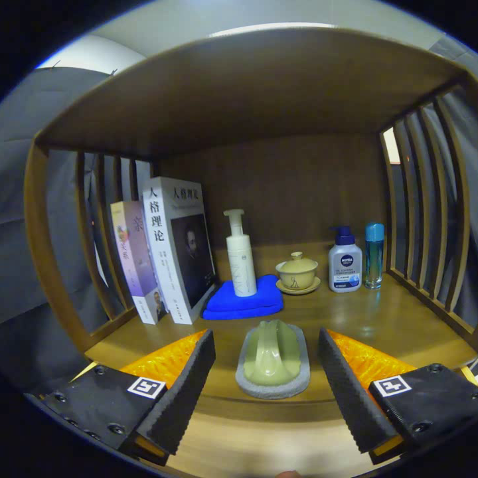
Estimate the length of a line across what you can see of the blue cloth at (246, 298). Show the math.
Real span: about 12.6 cm
Endpoints: (207, 304), (281, 293)
Apparent span = sqrt((281 - 207)^2 + (304 - 293)^2) = 75 px
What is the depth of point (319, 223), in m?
0.442
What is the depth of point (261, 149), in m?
0.422
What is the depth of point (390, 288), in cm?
36.1
